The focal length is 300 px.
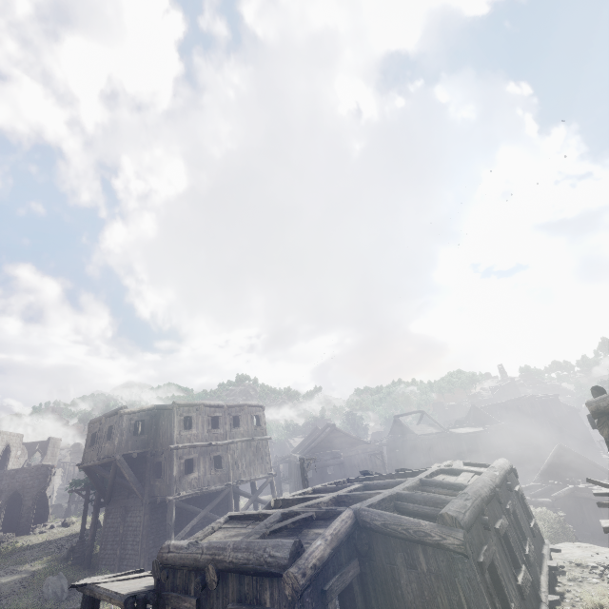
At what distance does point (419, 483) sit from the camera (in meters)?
10.3

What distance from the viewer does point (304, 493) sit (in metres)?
12.3

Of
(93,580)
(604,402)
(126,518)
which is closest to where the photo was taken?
(604,402)

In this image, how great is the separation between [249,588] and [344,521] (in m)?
2.28

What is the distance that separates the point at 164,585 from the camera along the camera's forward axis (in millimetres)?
7324

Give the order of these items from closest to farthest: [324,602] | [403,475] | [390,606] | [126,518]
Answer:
[324,602] < [390,606] < [403,475] < [126,518]

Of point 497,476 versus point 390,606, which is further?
point 497,476

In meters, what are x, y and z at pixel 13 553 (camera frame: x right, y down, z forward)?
(-26.30, 22.51, 27.55)

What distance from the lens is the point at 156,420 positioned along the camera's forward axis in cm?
2178

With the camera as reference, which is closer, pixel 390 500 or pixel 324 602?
pixel 324 602

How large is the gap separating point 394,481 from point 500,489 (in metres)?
3.35

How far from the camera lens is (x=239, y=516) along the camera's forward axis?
9.20 meters

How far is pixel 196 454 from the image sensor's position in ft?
68.5

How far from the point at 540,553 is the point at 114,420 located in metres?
23.4

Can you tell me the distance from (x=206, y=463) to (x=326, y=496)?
14.3 meters

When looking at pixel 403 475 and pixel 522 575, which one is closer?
pixel 522 575

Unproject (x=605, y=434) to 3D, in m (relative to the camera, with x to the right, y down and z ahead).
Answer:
(7.33, 3.16, 7.41)

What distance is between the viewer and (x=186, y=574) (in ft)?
23.0

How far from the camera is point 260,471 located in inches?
977

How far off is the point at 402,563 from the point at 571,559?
1085 cm

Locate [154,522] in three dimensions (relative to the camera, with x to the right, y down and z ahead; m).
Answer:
(-9.46, 13.78, 19.22)

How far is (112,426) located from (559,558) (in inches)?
985

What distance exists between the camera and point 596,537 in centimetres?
2317
